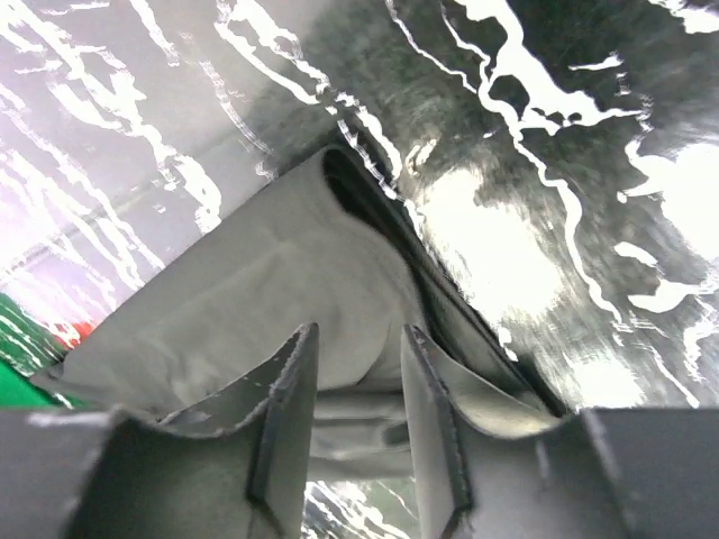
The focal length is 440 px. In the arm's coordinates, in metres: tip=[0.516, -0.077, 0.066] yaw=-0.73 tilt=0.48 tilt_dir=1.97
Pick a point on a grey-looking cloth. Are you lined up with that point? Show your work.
Grey-looking cloth: at (288, 263)
Where the gripper would land: (412, 249)
Error right in the image: about -0.066 m
Error up in the image: about -0.028 m
Image right, in the arm's axes = (cos(yaw), sin(yaw)) = (cos(-0.73), sin(-0.73)) = (0.745, -0.667)
Image up, in the arm's axes = (-sin(yaw), cos(yaw)) = (0.667, 0.745)
Move = error right * image right + error up * image up = -0.066 * (0.745, -0.667) + (-0.028) * (0.667, 0.745) = (-0.068, 0.023) m
Target = tip + move = (0.516, -0.077) + (-0.068, 0.023) = (0.448, -0.054) m
Distance to move = sqrt((-0.068)^2 + 0.023^2) = 0.072 m
Lined up (within 0.02 m)? 0.072 >= 0.02, so no
